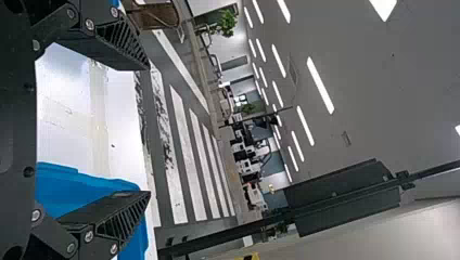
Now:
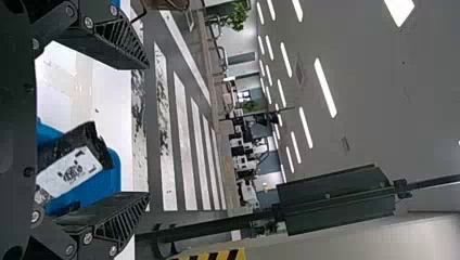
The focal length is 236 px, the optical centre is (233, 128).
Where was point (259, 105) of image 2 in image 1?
[257, 107]
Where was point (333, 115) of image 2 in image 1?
[331, 111]
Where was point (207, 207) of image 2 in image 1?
[216, 215]
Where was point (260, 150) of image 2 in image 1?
[263, 151]
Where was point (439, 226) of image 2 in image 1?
[446, 212]
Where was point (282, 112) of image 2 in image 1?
[280, 112]
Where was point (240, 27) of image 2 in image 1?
[230, 33]
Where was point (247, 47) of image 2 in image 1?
[239, 51]
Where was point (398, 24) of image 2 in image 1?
[384, 18]
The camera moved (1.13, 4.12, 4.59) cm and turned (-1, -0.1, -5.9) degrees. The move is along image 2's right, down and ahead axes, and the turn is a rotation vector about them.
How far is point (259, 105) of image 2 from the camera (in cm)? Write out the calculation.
Match in image 1: (257, 107)
Lens distortion: small
With the camera's turn undone = (257, 107) rotated by (1, 0.1, 5.9) degrees = (260, 105)
Disparity in x = 260 − 259 = 1 px, too small to triangulate
Depth by eye ≈ 764.0 cm
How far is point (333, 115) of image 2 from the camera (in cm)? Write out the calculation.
Match in image 1: (331, 111)
Lens distortion: small
With the camera's turn undone = (331, 111) rotated by (1, 0.1, 5.9) degrees = (333, 117)
Disparity in y = 117 − 115 = 2 px, too small to triangulate
Depth by eye ≈ 450.9 cm
